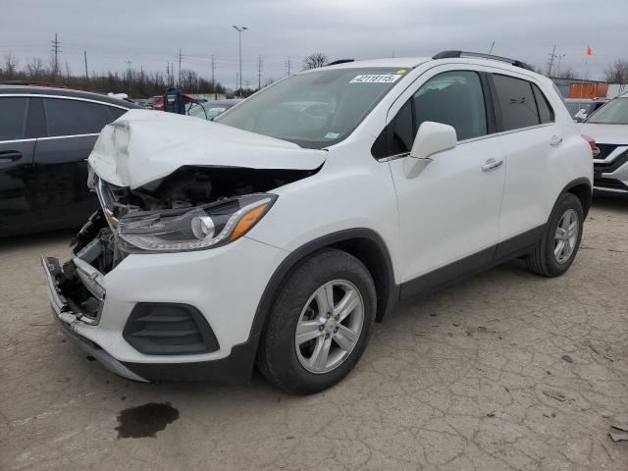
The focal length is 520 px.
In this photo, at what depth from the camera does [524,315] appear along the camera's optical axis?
3965mm

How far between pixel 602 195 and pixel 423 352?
622cm

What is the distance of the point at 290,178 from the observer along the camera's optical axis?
2635mm

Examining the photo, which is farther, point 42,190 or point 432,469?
point 42,190

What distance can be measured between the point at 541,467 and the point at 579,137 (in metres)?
3.24

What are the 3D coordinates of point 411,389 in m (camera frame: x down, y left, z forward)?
(0.86, -0.55, 2.95)

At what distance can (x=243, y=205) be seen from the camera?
7.83ft

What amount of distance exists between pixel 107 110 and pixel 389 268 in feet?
13.1

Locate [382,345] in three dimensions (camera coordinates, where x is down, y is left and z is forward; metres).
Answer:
(0.73, -0.45, 3.46)

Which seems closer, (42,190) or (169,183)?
(169,183)

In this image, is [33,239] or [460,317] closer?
[460,317]

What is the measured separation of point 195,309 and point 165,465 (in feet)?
2.36

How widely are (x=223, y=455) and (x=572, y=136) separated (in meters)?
3.88

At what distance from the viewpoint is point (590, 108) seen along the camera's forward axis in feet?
40.1

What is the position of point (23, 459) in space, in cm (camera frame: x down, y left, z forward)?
(101, 131, 236)

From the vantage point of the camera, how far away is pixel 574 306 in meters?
4.12

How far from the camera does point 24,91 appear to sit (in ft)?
17.0

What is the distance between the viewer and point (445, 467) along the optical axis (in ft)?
7.68

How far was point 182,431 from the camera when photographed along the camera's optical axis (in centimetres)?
258

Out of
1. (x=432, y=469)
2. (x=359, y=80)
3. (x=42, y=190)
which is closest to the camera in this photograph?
(x=432, y=469)

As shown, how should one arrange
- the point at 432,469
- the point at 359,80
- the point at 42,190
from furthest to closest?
the point at 42,190
the point at 359,80
the point at 432,469

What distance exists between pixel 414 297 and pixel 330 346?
74 cm

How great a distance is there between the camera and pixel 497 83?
391 centimetres
